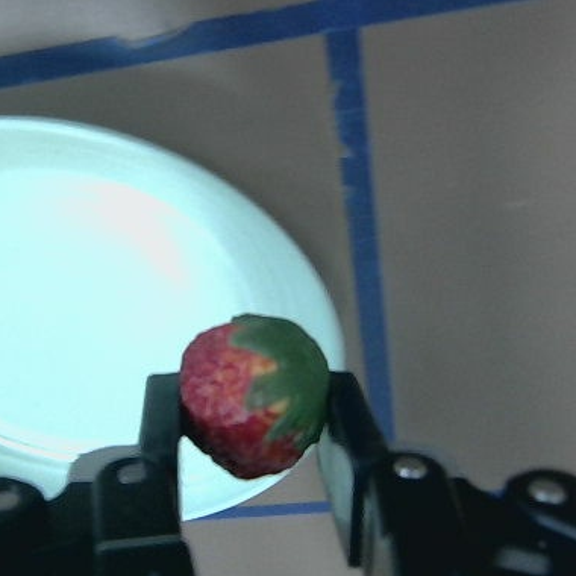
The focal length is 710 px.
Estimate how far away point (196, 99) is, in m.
0.21
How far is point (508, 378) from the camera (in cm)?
27.4
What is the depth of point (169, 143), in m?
0.22
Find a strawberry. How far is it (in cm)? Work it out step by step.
Pixel: (255, 373)
Edge pixels: (253, 316), (253, 478)
Size in the image = 478 − 316 = 162 px
Physical size ≈ 3.1 cm
Depth = focal length × physical size ÷ size in the image = 710 × 3.1 ÷ 162 = 13.6 cm
